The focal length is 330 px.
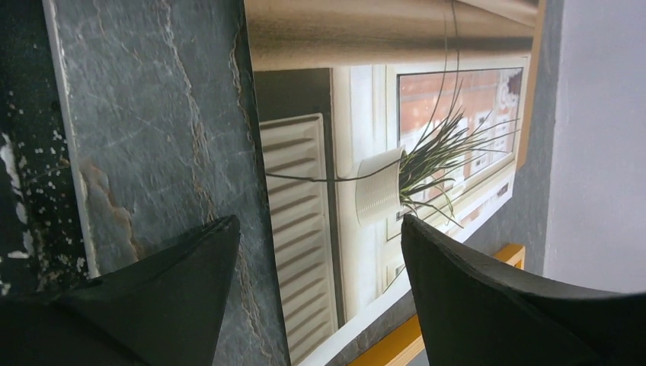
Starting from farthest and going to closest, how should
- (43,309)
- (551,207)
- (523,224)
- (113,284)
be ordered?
(551,207), (523,224), (113,284), (43,309)

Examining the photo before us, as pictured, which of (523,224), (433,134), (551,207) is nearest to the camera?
(433,134)

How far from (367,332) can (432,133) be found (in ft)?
0.509

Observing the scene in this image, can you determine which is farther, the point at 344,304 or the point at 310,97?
the point at 344,304

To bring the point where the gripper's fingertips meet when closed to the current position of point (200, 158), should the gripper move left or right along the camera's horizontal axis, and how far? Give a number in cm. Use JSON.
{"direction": "left", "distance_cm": 5.0}

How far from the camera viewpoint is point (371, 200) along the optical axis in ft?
0.692

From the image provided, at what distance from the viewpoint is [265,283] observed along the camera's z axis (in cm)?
16.9

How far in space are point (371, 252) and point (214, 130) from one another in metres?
0.131

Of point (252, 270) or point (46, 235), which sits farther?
point (252, 270)

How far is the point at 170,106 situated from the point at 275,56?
0.162 feet

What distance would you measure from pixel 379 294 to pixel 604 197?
56.9 cm

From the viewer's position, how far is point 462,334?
8.6 centimetres

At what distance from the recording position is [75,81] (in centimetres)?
10.8

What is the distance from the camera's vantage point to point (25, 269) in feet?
0.338

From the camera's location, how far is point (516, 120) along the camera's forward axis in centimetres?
39.9

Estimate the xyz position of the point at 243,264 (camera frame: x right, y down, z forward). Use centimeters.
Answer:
(-3.8, 3.9, 16.0)

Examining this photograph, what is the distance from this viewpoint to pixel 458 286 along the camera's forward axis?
0.288 feet

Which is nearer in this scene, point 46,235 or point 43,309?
point 43,309

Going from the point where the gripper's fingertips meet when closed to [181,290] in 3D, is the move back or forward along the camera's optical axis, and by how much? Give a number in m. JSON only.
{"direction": "back", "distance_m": 0.058}

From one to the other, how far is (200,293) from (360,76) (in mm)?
138

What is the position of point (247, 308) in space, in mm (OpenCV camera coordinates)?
(-37, 62, 163)

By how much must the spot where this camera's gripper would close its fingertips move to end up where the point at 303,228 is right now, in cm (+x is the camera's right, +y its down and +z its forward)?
(-0.8, 0.6, 2.5)

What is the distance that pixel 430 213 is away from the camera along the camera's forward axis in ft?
0.891

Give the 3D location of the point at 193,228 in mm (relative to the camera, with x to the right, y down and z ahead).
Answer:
(-55, 19, 141)

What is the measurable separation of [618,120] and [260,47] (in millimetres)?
663

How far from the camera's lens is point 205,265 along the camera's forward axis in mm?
109

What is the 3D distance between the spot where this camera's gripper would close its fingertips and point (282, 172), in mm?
30
